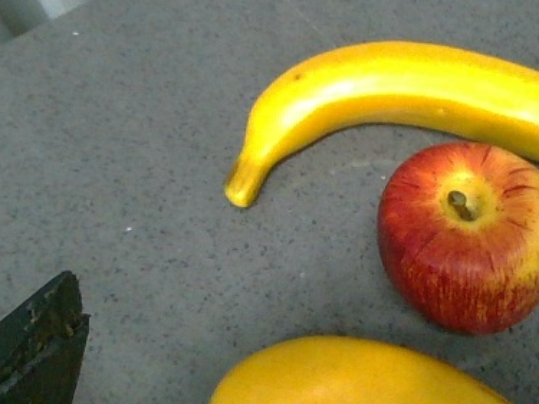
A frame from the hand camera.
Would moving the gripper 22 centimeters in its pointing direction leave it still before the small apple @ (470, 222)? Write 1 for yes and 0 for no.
0
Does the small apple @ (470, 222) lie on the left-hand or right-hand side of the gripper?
right
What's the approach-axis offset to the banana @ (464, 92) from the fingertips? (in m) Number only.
0.170
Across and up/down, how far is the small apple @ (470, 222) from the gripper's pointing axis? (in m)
right 0.069 and down 0.055
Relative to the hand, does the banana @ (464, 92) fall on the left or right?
right
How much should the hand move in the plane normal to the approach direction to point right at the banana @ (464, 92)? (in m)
right 0.088 and down 0.038
